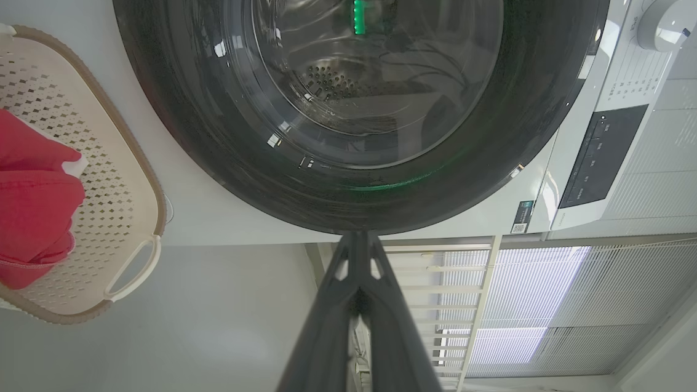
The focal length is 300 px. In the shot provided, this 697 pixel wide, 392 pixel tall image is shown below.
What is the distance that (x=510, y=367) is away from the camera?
2378mm

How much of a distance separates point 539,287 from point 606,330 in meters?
0.787

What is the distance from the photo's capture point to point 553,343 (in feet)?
7.115

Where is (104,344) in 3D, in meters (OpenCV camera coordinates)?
(-0.441, 0.268, 0.524)

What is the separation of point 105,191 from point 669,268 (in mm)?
2783

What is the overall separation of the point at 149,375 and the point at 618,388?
11.218 ft

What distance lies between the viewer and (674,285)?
1.790m

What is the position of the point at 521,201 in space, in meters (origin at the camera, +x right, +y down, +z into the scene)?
(0.280, 0.009, 0.468)

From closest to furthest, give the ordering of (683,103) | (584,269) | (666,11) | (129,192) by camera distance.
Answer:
(666,11) < (129,192) < (683,103) < (584,269)

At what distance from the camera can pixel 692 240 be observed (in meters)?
1.603

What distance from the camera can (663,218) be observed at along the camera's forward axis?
1.575 metres

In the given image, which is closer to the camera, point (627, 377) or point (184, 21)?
point (184, 21)

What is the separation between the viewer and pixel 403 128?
42.5 centimetres

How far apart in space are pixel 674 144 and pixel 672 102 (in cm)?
24.7

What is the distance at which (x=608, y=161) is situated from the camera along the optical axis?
43.1 cm

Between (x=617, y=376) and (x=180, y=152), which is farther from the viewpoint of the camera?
(x=617, y=376)

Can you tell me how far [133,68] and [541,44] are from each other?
1.491ft

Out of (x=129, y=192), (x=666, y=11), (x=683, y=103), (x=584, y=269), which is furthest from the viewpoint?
(x=584, y=269)

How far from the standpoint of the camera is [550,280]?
6.097 ft

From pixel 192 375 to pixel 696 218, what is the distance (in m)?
2.565

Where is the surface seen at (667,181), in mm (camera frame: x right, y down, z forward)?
(1706, -82, 1463)

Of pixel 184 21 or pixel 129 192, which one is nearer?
pixel 184 21

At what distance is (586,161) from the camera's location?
1.430 feet
